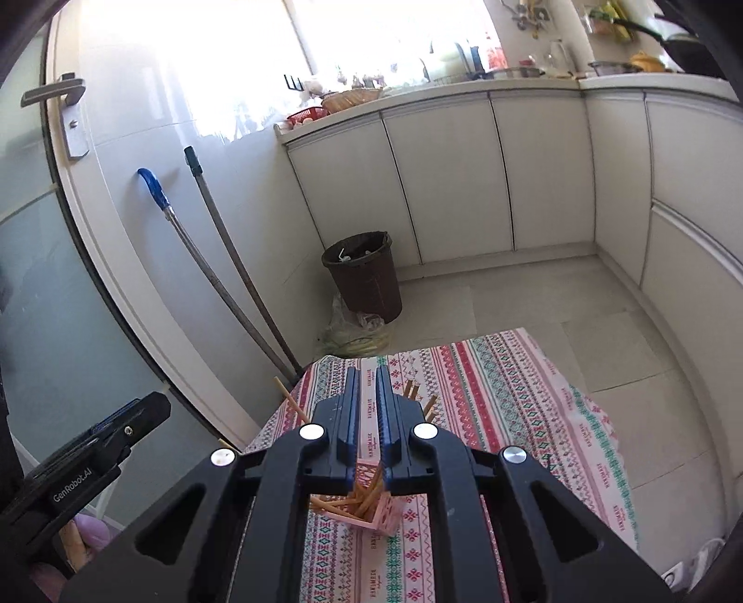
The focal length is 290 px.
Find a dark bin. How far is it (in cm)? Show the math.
Position in the image: (365, 279)
Endpoints: (336, 284), (395, 274)
Size in pixels = √((395 − 336)² + (284 − 274)²) = 60 px
True size ≈ 21.4 cm
Depth = focal length × true size ÷ size in pixels = 290 × 21.4 ÷ 60 = 103.4 cm
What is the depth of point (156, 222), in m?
0.460
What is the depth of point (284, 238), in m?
0.959
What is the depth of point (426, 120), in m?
0.843
